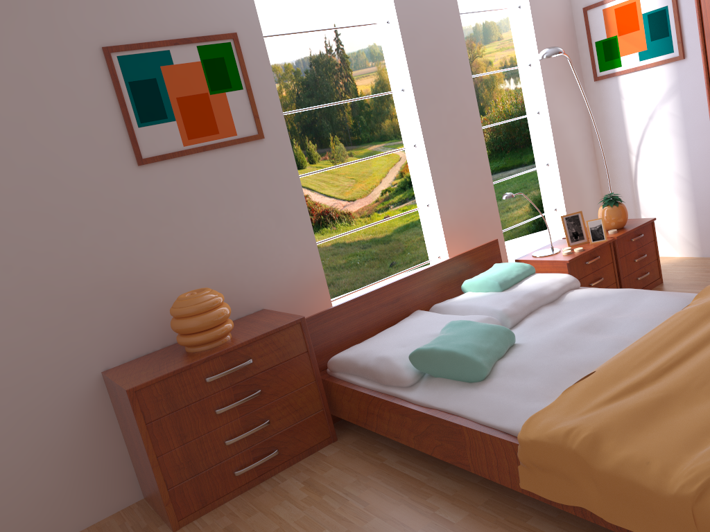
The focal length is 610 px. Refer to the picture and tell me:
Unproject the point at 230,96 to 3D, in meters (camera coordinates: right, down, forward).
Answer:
(-0.60, -0.82, 2.97)

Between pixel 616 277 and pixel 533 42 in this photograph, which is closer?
pixel 616 277

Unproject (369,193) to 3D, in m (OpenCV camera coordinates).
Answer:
(0.14, -0.69, 5.88)

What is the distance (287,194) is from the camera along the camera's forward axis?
3161mm

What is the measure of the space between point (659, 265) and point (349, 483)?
256 centimetres

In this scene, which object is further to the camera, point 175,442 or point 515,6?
point 515,6

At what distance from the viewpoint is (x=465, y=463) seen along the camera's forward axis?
2200 mm

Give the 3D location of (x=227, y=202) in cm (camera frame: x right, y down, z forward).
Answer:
(-62, -31, 298)

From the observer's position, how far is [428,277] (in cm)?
339

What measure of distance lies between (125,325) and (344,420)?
1.14 m

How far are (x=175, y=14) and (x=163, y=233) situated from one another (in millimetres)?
1003

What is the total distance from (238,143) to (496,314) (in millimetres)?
1495

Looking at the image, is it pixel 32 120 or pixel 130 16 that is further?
pixel 130 16

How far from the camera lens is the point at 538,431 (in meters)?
1.90

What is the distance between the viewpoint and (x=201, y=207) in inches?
114

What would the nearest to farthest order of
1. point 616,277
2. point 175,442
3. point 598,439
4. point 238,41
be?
1. point 598,439
2. point 175,442
3. point 238,41
4. point 616,277

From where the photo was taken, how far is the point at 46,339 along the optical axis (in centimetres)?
254

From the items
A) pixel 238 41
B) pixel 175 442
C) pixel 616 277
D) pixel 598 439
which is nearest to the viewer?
pixel 598 439

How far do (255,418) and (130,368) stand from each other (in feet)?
1.86

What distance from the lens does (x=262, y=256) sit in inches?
122

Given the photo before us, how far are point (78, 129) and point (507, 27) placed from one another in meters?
4.76

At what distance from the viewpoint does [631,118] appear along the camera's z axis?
434 cm

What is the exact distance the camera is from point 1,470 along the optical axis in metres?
2.46
